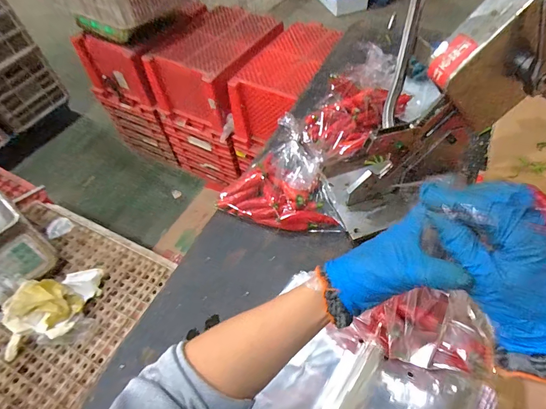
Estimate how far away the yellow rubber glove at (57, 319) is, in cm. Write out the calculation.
Edges: (0, 321), (104, 274)
True size ≈ 25.4 cm
Size in the image = sqrt((104 - 0)^2 + (321 - 274)^2) = 114 px
Focal length ≈ 340 px
Distance from the camera = focal length * true size / size in the image = 340 * 25.4 / 114 = 75.8 cm
